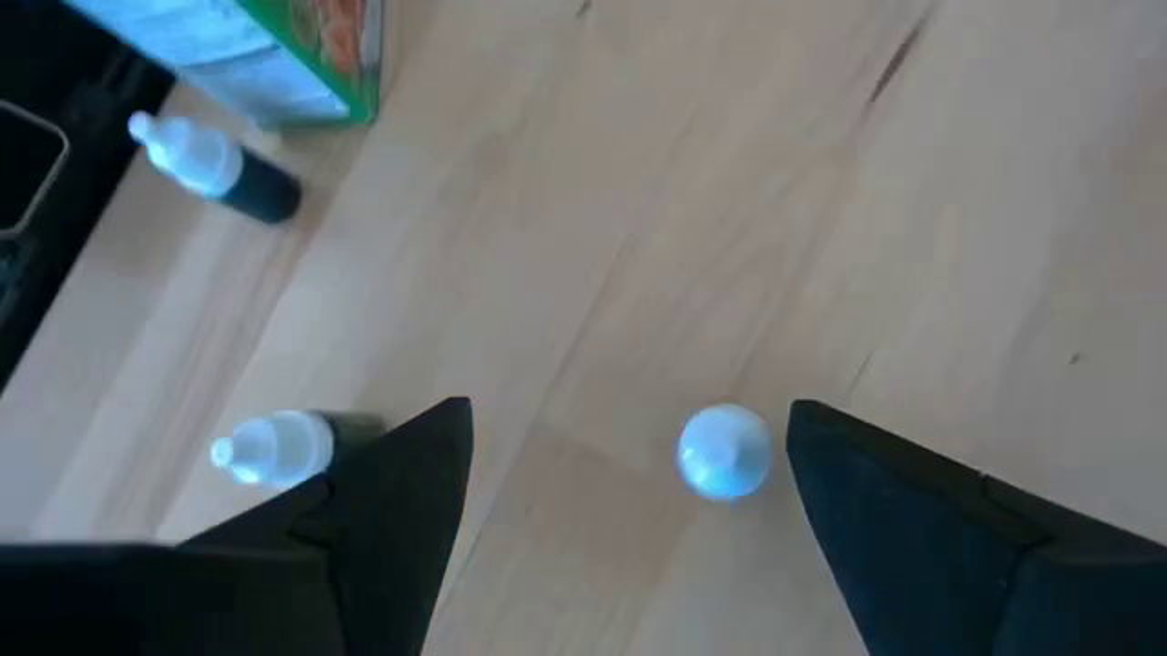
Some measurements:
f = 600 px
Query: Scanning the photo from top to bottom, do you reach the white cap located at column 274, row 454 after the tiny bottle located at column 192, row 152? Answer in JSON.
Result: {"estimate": "yes"}
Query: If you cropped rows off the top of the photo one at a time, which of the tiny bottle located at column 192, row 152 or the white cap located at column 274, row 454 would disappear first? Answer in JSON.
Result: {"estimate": "the tiny bottle"}
